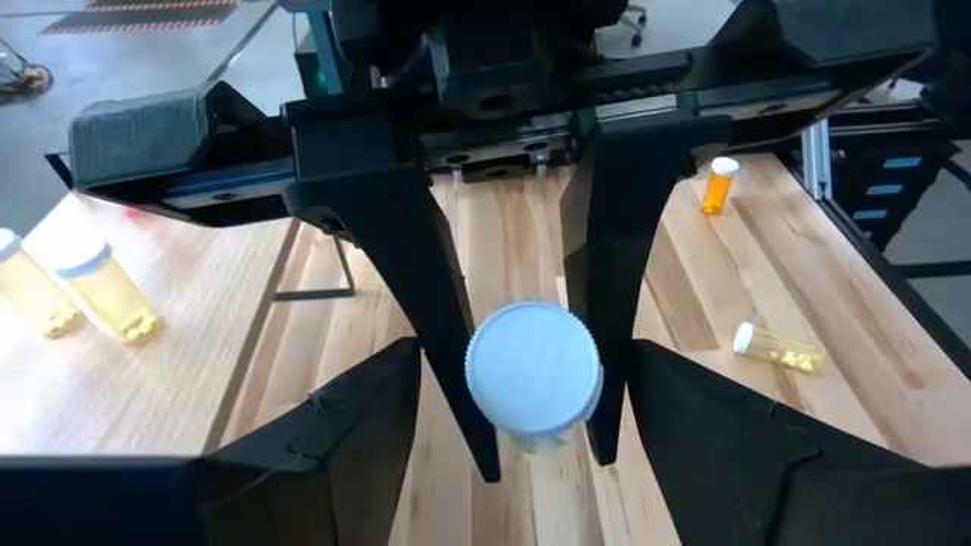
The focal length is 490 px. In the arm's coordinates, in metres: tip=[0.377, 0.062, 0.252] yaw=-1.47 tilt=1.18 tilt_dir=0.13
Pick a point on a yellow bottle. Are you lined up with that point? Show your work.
Yellow bottle: pixel (88, 270)
Going straight down, the gripper lands at: (534, 362)
Error right in the image ≈ -0.214 m
Error up in the image ≈ 0.112 m
Image right, in the arm's axes = (cos(yaw), sin(yaw)) = (cos(-1.47), sin(-1.47)) = (0.101, -0.995)
Image up, in the arm's axes = (-sin(yaw), cos(yaw)) = (0.995, 0.101)
Move = error right * image right + error up * image up = -0.214 * (0.101, -0.995) + 0.112 * (0.995, 0.101) = (0.090, 0.224) m
Target = tip + move = (0.377, 0.062) + (0.090, 0.224) = (0.467, 0.286) m
Length of the move = sqrt(0.090^2 + 0.224^2) = 0.241 m
Lined up (within 0.02 m)? 0.241 >= 0.02, so no
